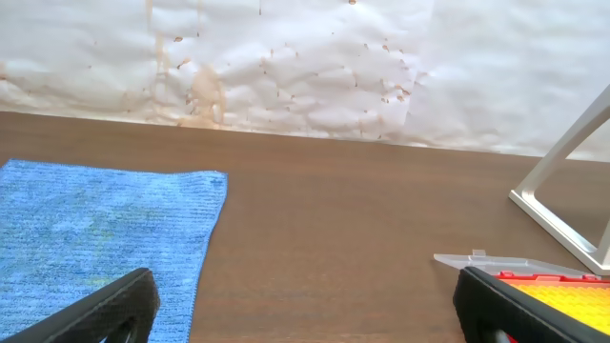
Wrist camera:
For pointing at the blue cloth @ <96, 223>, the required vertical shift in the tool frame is down.
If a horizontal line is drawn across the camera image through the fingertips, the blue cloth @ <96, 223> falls above it.
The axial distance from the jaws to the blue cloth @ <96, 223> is 19.3 centimeters.
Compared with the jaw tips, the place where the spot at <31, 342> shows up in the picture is lower.
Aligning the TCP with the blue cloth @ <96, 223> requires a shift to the left.
